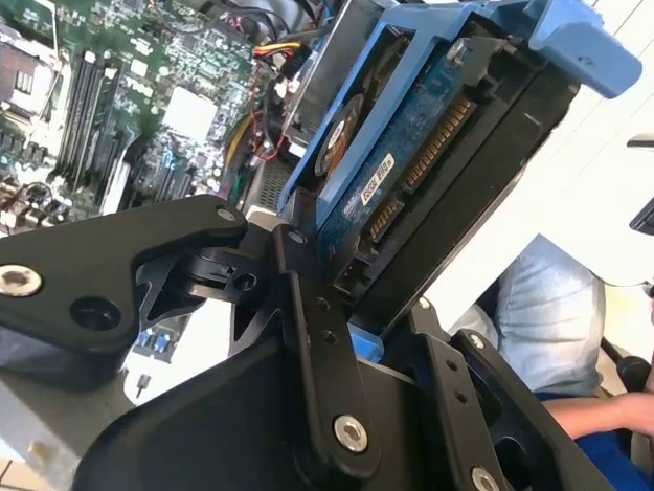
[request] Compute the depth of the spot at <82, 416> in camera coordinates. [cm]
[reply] The range from the camera to the spot at <82, 416> is 6.0 centimetres.
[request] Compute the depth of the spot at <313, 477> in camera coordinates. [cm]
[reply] The range from the camera to the spot at <313, 477> is 6.1 centimetres.
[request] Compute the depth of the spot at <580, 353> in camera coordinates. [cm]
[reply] The range from the camera to the spot at <580, 353> is 91.9 centimetres.
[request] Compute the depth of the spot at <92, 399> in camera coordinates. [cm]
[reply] The range from the camera to the spot at <92, 399> is 6.3 centimetres.
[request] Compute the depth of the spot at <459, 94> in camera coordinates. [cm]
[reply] The range from the camera to the spot at <459, 94> is 9.4 centimetres.
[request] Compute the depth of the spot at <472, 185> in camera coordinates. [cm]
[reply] The range from the camera to the spot at <472, 185> is 9.7 centimetres.
